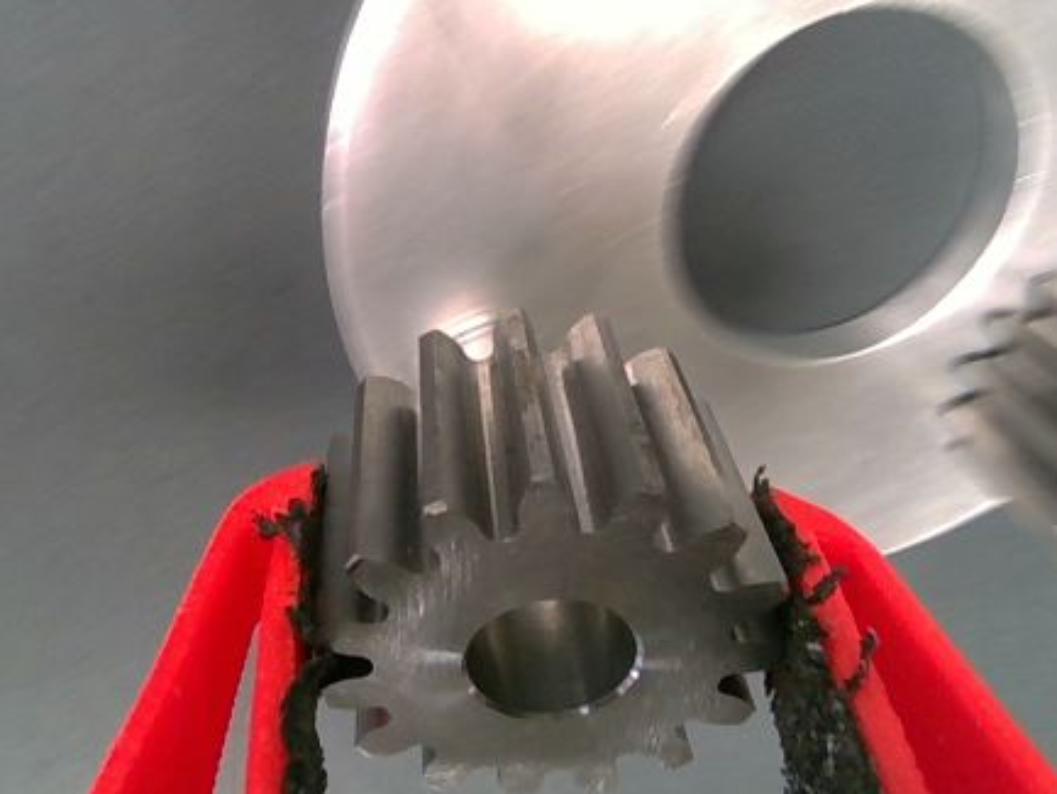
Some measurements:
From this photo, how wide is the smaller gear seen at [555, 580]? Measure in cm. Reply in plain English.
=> To fit around the smaller gear seen at [555, 580], the fingers should spread 4.0 cm.
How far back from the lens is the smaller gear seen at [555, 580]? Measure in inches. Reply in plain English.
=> The smaller gear seen at [555, 580] lies at roughly 3.1 in from the camera.
